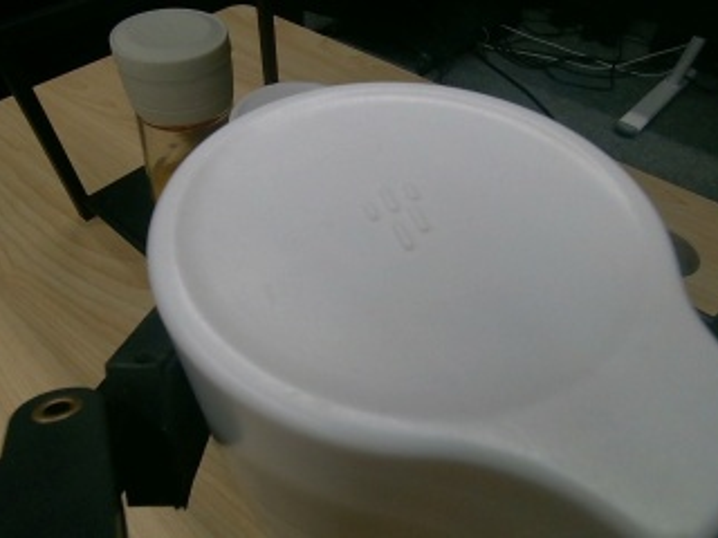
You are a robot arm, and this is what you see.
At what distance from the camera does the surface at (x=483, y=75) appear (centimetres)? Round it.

176cm

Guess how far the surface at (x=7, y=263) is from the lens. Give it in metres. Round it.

0.32m

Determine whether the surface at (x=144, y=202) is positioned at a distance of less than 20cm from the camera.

no

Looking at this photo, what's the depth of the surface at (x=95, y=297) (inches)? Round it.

12in

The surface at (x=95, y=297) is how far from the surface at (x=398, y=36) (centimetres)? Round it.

178cm

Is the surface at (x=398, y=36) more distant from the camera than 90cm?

yes

